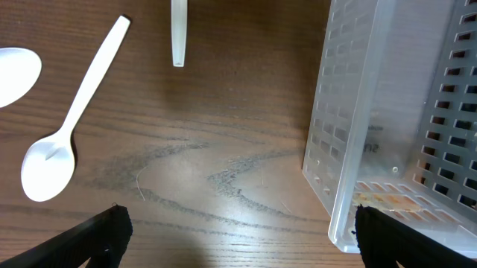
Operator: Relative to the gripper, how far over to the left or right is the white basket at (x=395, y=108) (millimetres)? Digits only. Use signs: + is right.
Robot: +138
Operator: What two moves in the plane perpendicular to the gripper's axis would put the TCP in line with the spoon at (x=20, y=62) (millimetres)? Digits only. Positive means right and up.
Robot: -161, +42
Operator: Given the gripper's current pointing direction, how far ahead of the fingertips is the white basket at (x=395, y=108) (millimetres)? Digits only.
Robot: 131
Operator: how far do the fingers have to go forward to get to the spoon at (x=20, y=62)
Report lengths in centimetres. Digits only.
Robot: 11.0
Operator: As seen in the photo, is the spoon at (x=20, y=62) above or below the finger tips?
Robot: above
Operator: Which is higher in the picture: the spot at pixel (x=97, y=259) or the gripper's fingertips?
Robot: the gripper's fingertips
